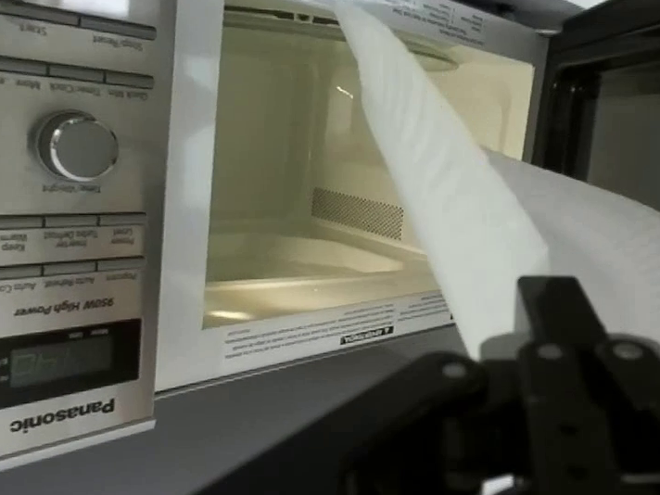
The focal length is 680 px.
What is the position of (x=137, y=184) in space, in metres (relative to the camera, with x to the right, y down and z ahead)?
(-0.086, -0.029, 0.321)

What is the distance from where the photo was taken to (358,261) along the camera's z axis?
0.66 metres

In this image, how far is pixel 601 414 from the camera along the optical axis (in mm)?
94

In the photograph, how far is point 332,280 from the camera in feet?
1.80

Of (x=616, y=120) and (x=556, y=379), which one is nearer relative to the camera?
(x=556, y=379)

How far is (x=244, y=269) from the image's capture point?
25.13 inches

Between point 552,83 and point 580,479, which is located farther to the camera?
point 552,83

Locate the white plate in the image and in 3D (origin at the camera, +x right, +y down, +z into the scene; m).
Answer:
(422, 158), at (0.028, -0.027, 0.202)

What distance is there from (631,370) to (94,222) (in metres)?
0.25

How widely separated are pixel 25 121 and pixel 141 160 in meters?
0.05

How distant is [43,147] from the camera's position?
0.29 m

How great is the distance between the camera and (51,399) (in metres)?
0.32

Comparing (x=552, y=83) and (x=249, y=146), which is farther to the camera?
(x=249, y=146)

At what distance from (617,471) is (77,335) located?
0.912 ft

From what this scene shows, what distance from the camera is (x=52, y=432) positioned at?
323mm

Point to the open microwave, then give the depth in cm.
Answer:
[182,175], 37.1 cm

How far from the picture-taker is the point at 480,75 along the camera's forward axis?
1.981 feet

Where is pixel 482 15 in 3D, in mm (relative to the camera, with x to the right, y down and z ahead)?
(118, -180, 513)
